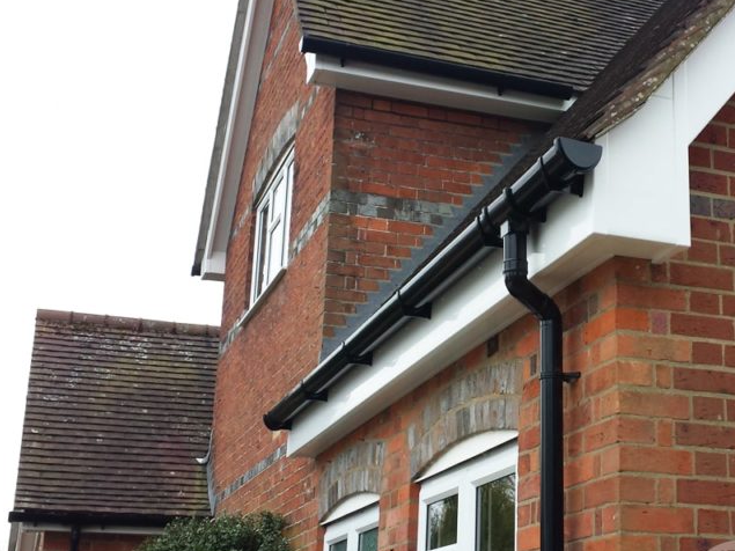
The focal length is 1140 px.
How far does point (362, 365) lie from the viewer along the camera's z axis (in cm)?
695

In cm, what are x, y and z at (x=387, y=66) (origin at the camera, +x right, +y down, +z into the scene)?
(16, -167, 905)

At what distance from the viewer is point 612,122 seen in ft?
14.0

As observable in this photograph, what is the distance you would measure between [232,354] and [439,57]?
5069 mm

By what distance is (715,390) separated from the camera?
4.42 meters

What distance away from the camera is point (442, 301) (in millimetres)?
5686

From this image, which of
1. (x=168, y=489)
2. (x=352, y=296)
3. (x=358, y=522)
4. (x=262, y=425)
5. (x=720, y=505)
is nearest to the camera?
(x=720, y=505)

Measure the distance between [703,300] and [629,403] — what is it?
60 centimetres

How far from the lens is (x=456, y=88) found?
30.2 ft

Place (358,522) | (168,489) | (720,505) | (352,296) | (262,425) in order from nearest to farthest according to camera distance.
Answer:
(720,505) < (358,522) < (352,296) < (262,425) < (168,489)

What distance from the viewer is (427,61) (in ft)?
29.4

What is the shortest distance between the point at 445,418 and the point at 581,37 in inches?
209

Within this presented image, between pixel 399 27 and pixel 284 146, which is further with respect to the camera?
pixel 284 146

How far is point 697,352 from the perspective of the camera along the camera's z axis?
4.44 meters

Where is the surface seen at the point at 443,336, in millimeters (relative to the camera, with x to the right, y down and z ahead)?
(378, 300, 5637)

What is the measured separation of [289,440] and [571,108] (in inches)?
137

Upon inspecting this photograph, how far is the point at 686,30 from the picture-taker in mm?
4601

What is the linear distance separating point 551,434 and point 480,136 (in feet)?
18.0

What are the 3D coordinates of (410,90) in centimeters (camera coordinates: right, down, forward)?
(35, -151, 928)

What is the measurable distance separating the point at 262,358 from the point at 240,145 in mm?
3347

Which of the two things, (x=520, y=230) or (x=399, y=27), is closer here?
(x=520, y=230)

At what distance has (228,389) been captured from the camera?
12.9 metres

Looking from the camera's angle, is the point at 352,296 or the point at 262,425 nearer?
the point at 352,296
